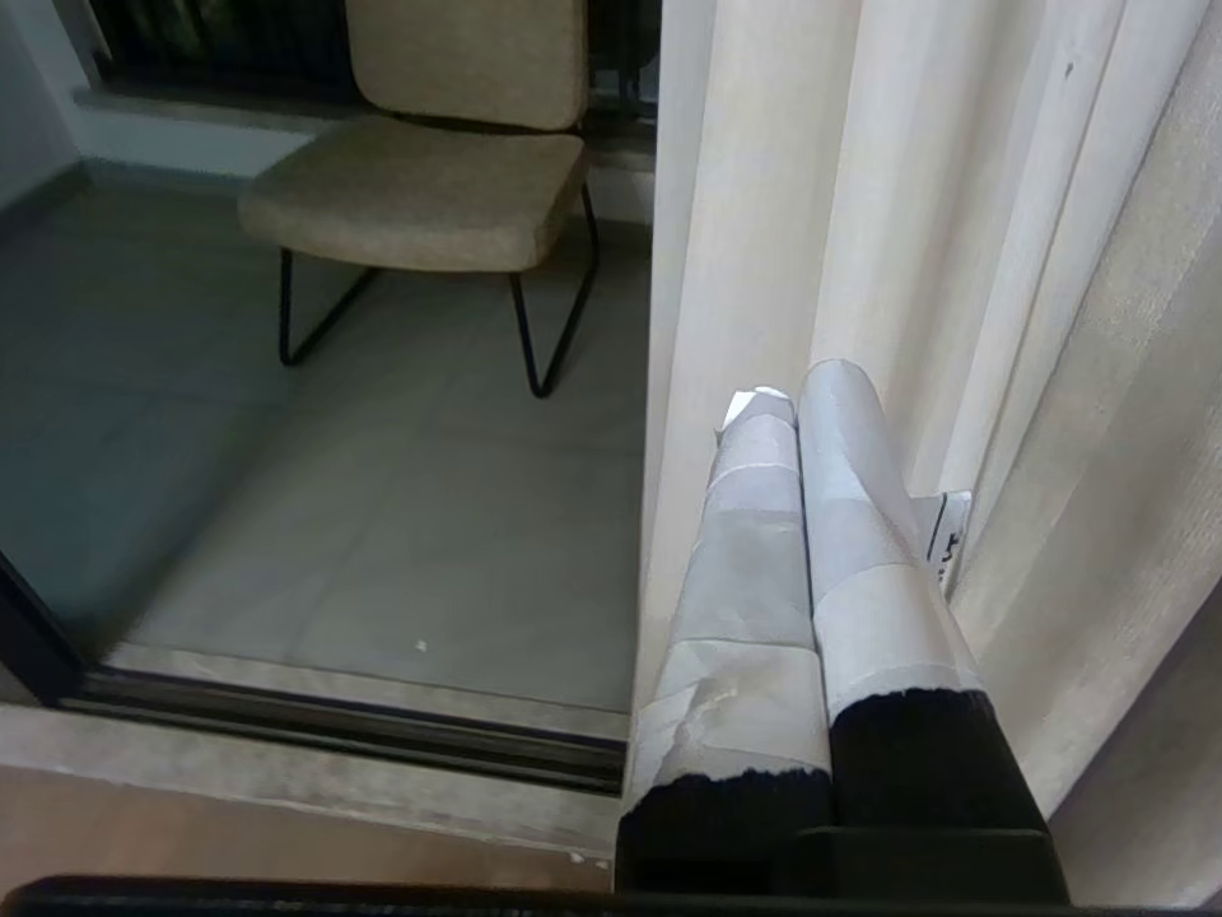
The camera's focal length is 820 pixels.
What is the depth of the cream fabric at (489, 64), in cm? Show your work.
Real span ≈ 53.8 cm
Edges: (353, 64), (587, 64)
Span in pixels = 587 − 353 = 234 px
Distance from the camera = focal length × real span / span in pixels = 820 × 53.8 / 234 = 188.5 cm
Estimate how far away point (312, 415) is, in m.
1.71
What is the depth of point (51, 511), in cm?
148.3
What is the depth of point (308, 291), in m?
2.02
